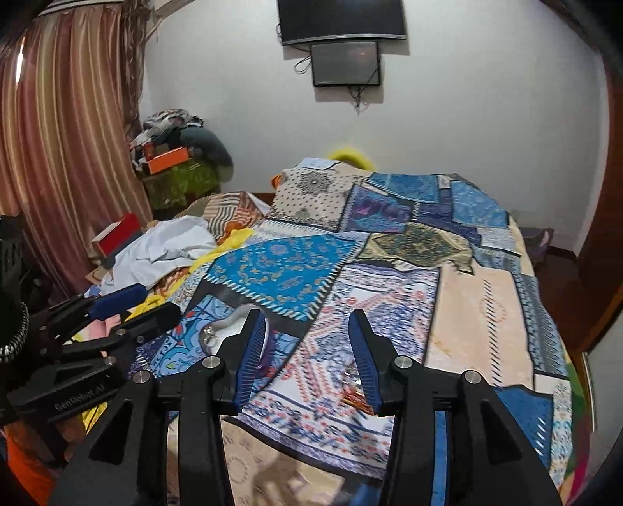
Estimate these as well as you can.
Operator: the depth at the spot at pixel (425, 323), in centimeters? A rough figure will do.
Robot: 26 centimeters
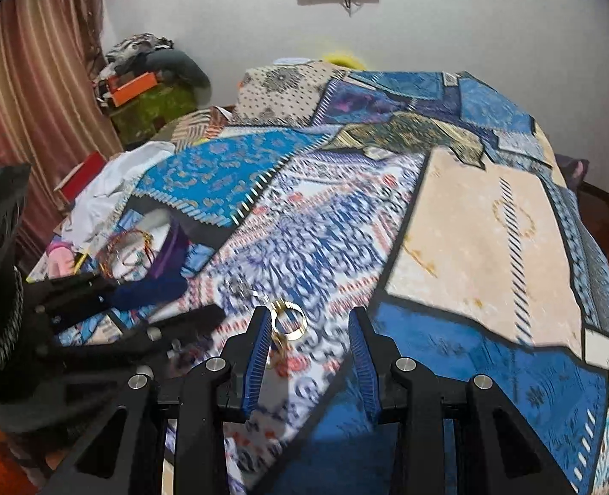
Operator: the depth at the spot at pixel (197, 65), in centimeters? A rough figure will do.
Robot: 132 centimeters
